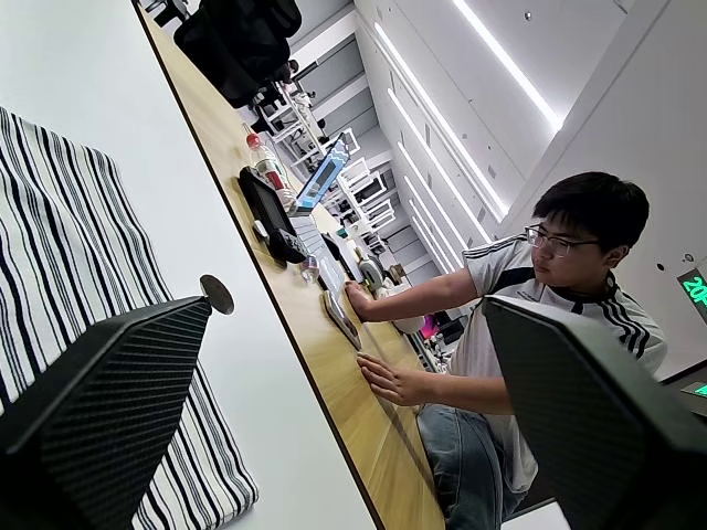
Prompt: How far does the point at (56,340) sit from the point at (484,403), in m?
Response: around 0.699 meters

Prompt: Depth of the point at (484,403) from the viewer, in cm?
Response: around 68.8 centimeters

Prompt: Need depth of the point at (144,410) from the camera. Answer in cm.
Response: around 7.2 centimeters

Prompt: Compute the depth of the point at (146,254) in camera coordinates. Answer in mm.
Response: around 282 millimeters

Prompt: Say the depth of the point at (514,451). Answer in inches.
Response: around 30.4 inches

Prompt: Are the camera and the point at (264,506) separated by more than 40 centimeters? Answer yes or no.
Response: no

